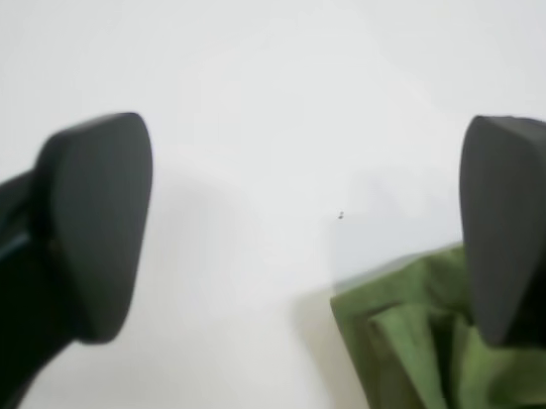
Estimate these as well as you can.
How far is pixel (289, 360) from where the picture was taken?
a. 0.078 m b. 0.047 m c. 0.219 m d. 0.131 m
c.
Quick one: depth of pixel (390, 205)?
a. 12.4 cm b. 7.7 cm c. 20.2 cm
c.
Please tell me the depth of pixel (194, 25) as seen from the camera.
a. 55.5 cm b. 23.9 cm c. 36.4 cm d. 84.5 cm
b.
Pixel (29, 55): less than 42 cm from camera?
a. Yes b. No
a.
